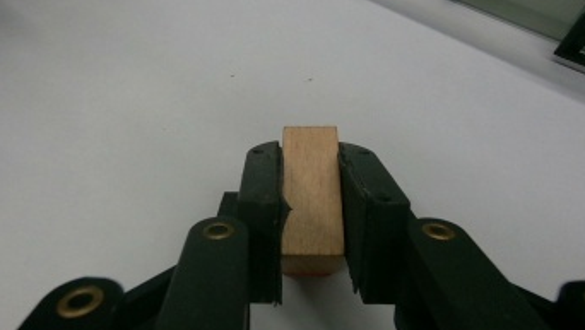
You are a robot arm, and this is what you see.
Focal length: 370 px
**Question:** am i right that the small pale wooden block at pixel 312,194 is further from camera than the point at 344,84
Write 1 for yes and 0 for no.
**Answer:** 0

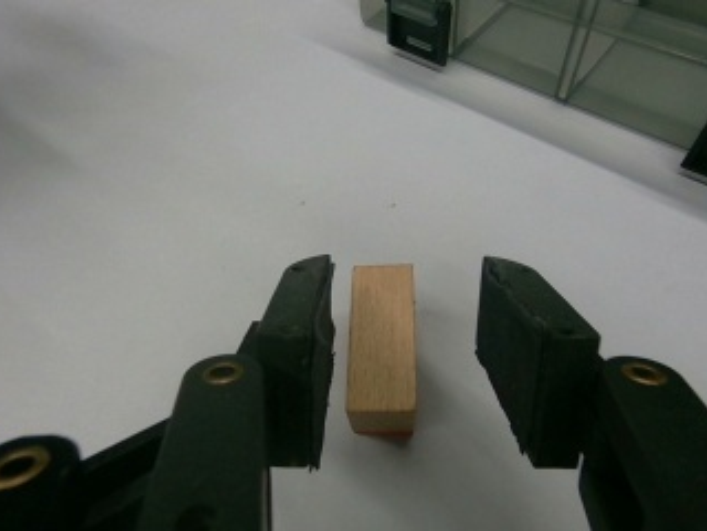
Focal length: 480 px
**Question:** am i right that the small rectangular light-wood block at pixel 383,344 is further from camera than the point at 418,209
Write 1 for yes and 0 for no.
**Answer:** 0

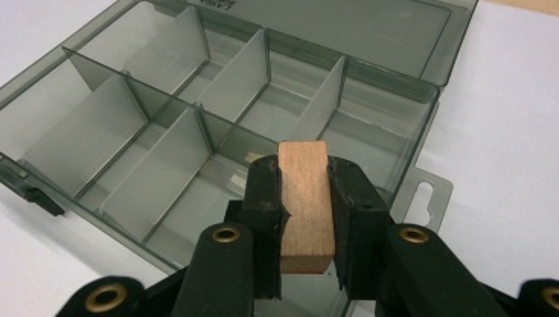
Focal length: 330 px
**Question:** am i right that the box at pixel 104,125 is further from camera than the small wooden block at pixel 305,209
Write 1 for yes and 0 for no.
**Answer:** 1

